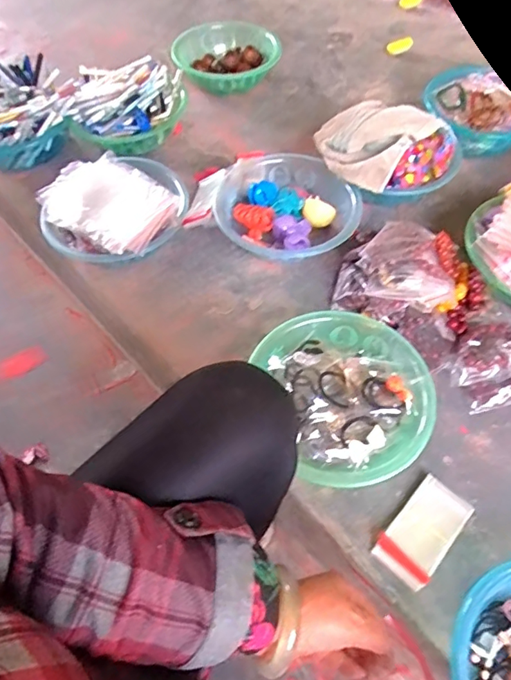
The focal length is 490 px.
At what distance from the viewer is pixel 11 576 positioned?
27.6 cm

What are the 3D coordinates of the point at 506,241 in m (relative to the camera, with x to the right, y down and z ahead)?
(0.358, -0.141, 0.697)

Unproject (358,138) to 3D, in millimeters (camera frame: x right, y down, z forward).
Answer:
(170, -334, 810)

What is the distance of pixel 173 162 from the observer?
3.178 feet

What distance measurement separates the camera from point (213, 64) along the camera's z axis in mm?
1106

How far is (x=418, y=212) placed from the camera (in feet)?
2.89

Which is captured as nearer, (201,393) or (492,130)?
(201,393)

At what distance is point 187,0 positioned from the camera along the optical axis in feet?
4.06

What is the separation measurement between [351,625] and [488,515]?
329 mm

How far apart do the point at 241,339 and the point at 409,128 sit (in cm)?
45.4

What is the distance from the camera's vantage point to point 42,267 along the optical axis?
1.08 metres

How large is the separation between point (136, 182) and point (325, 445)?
1.646ft

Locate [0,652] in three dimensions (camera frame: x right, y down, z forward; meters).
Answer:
(-0.107, 0.132, 0.206)

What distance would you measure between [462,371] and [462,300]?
106 mm

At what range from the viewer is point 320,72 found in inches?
43.31

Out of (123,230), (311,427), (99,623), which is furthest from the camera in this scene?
(123,230)

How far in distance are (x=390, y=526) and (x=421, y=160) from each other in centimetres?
58.0

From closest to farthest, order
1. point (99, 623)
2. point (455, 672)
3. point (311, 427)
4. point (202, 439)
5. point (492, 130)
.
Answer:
point (99, 623), point (202, 439), point (455, 672), point (311, 427), point (492, 130)

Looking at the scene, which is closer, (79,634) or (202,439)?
(79,634)

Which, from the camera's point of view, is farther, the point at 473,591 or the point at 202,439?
the point at 473,591

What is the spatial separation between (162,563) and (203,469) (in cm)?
9.3

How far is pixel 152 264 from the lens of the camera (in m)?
0.81

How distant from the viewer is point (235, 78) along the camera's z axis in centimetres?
102.6
